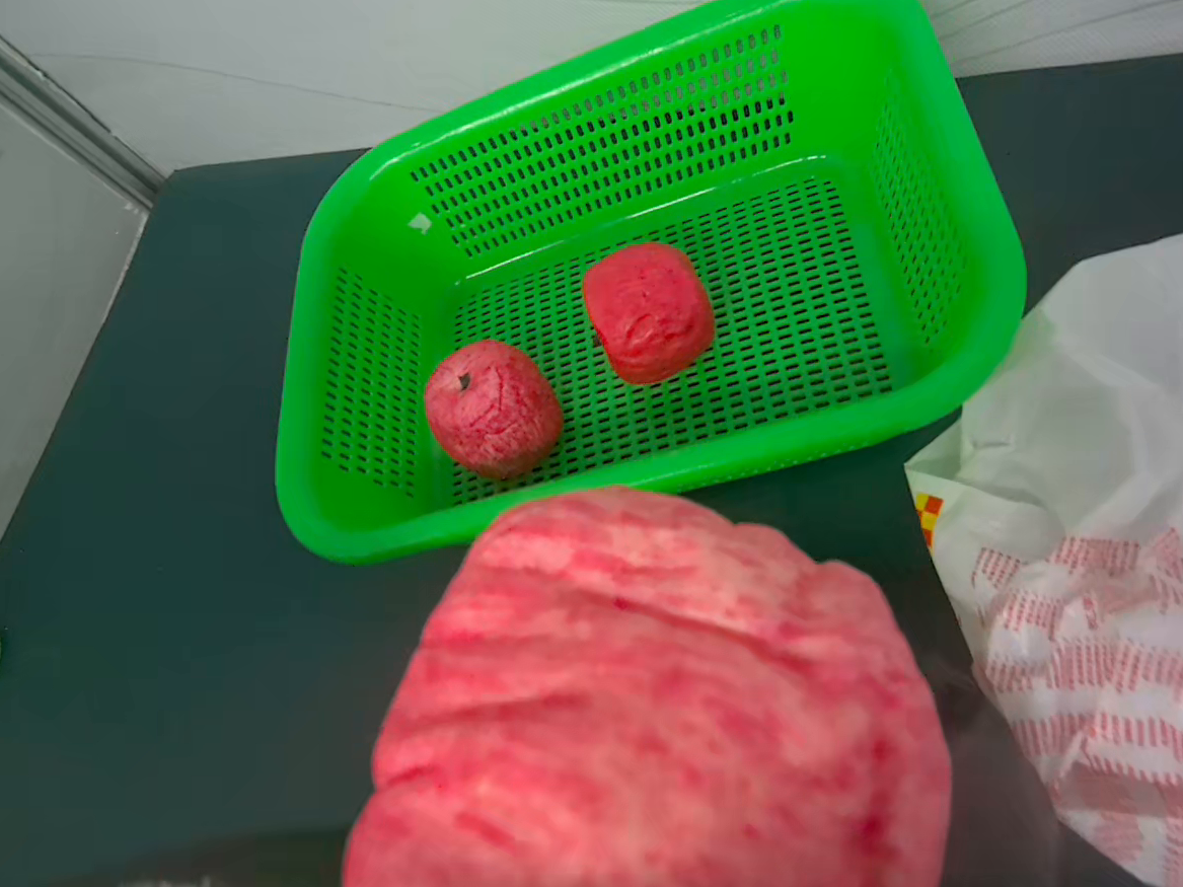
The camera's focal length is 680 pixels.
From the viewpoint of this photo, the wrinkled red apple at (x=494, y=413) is 37.3 cm away.
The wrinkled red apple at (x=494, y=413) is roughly 6.7 cm across.
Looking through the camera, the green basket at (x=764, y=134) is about 42.9 cm away.
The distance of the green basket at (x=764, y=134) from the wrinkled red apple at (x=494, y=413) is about 24.0 cm.
